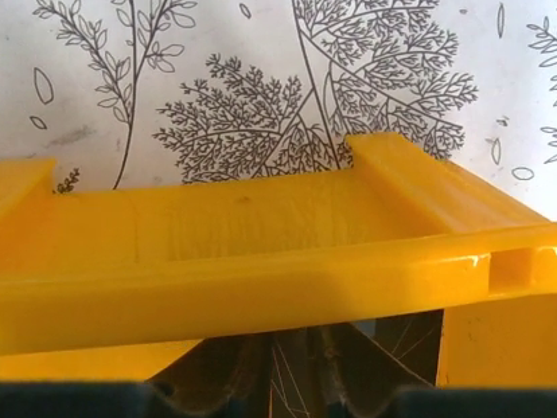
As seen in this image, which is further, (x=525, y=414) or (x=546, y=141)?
(x=546, y=141)

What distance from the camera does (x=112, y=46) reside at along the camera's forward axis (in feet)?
0.432

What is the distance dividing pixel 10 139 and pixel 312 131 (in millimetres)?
78

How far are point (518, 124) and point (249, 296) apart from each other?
114 mm

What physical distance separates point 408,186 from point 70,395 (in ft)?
0.292

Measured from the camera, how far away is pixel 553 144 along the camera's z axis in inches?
6.19

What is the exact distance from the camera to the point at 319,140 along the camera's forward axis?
0.482ft

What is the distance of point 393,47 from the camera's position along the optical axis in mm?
141

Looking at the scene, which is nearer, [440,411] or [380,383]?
[440,411]

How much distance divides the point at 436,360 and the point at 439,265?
0.102m

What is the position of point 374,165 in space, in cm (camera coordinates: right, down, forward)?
(2.3, -1.0, 12.6)

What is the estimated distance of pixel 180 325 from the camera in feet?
0.250

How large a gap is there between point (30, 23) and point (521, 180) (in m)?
0.142

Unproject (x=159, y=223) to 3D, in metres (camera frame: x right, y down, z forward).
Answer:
(-0.027, 0.003, 0.120)

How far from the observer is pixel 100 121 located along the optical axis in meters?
0.138

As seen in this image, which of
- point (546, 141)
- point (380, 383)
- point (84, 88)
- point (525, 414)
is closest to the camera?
point (525, 414)

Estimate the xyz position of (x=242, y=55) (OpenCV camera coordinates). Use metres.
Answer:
(-0.009, -0.039, 0.137)

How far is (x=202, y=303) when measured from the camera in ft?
0.246

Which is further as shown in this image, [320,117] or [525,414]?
[320,117]

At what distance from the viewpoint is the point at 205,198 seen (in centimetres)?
13.4

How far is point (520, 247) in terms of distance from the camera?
81 mm

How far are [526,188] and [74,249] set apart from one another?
13.0cm

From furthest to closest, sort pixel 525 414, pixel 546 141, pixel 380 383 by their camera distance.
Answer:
pixel 546 141, pixel 380 383, pixel 525 414
